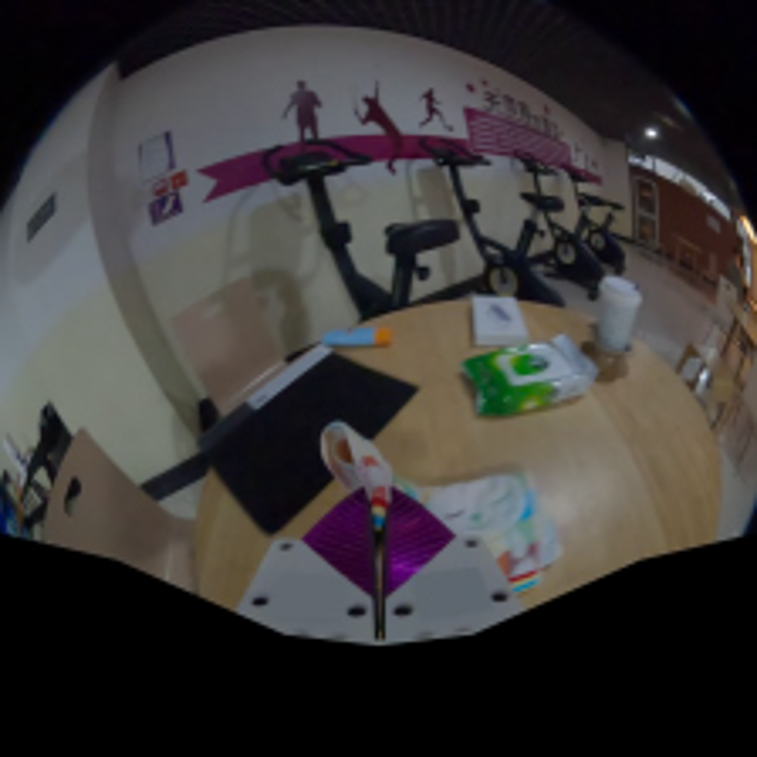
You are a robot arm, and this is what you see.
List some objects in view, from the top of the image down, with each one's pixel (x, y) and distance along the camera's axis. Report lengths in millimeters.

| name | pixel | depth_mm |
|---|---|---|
| black exercise bike | [312, 167] | 1104 |
| black exercise bike | [599, 241] | 2973 |
| black exercise bike | [569, 258] | 2463 |
| black exercise bike | [508, 272] | 1846 |
| white cup | [620, 299] | 363 |
| beige chair | [228, 339] | 1110 |
| green wet wipes pack | [532, 376] | 400 |
| black mat | [268, 457] | 397 |
| colorful plastic package | [505, 511] | 271 |

